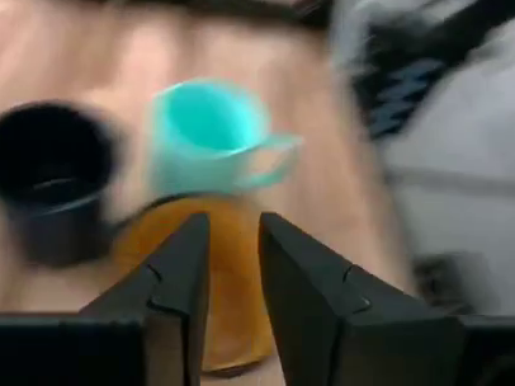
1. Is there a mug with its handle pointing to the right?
Yes, there is.
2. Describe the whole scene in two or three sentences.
Two dark gripper fingers reach in from the bottom over a yellow-orange mug on a light wooden surface. A teal mug sits beyond it and a black mug is to the left. The right side is a blurry pale grey area with some dark objects.
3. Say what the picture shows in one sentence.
A blurry close view shows a black gripper over a wooden surface with black, teal and yellow-orange mugs.
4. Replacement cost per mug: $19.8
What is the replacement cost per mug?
$19.8
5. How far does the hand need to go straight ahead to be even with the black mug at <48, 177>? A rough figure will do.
About 24 centimetres
